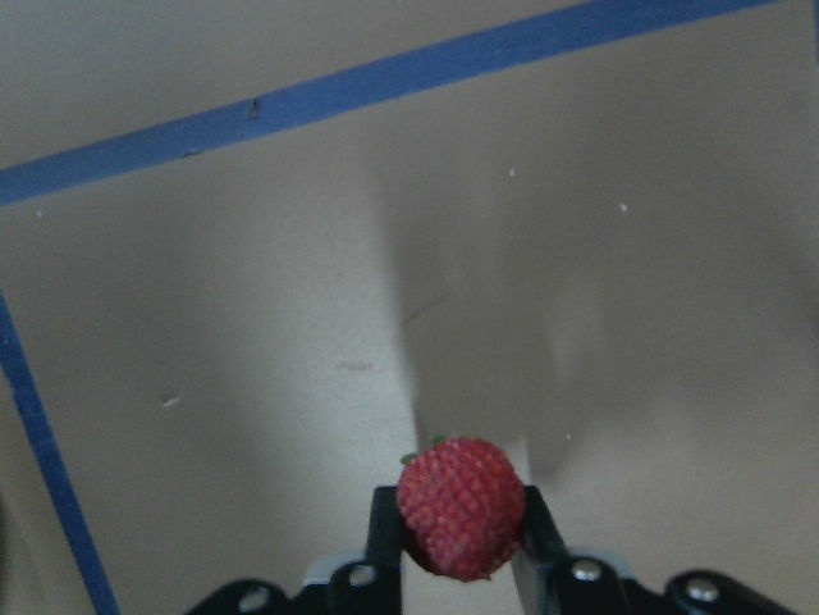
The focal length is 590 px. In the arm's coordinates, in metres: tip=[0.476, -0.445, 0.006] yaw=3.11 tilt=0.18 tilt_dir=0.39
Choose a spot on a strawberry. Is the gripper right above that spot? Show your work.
Strawberry: at (462, 502)
Spot straight below the gripper: (456, 523)
Gap right in the image ~ 0.003 m
Gap up in the image ~ 0.019 m
Image right, in the arm's axes = (cos(yaw), sin(yaw)) = (cos(3.11), sin(3.11)) = (-1.000, 0.032)
Image up, in the arm's axes = (-sin(yaw), cos(yaw)) = (-0.032, -1.000)
Move = gap right * image right + gap up * image up = 0.003 * (-1.000, 0.032) + 0.019 * (-0.032, -1.000) = (-0.004, -0.019) m
New position = tip + move = (0.476, -0.445) + (-0.004, -0.019) = (0.472, -0.464) m
Length of the move = sqrt((-0.004)**2 + (-0.019)**2) = 0.019 m
Lined up (within 0.02 m)? 0.019 < 0.02, so yes
